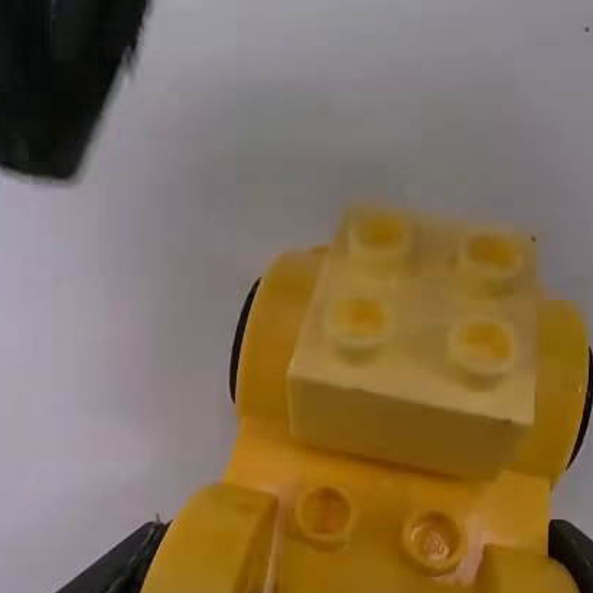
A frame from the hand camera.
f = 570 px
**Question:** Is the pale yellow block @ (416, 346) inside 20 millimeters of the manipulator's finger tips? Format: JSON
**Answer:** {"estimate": false}

